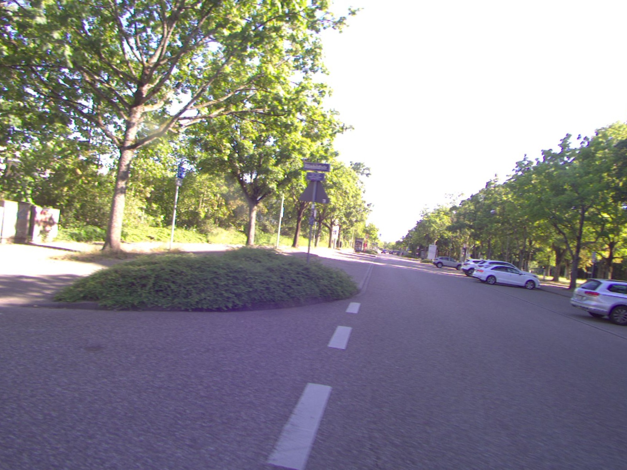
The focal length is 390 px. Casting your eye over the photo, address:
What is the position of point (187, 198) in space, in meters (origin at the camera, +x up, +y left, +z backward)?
(2.19, 7.84, -24.34)

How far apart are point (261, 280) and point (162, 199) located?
16.0 meters

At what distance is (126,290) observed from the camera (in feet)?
21.6

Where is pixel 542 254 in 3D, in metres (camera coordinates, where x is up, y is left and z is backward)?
(-3.20, -38.26, -63.64)

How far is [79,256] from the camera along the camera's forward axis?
1007 centimetres

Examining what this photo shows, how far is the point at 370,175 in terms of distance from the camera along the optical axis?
43.4m

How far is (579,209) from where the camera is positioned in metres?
25.5

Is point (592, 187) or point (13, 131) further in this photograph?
point (592, 187)

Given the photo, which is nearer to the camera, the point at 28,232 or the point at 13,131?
the point at 28,232

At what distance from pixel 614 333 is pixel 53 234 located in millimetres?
17153

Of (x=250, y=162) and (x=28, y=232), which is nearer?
(x=28, y=232)

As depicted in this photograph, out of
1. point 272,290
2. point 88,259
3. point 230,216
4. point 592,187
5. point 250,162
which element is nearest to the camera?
point 272,290

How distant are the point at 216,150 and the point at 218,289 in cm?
1402

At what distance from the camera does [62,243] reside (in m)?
12.1

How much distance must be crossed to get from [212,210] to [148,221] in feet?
27.3

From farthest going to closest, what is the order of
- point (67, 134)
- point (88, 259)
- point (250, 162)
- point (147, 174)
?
point (250, 162)
point (147, 174)
point (67, 134)
point (88, 259)

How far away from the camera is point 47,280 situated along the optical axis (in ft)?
24.4

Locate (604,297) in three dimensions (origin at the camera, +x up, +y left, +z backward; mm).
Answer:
(-2093, -10047, -13098)

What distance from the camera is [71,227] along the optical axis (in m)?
13.1

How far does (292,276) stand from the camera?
9.08 m

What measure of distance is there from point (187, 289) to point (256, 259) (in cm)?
267

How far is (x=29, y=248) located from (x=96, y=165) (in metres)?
7.11

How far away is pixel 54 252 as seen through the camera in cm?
1030
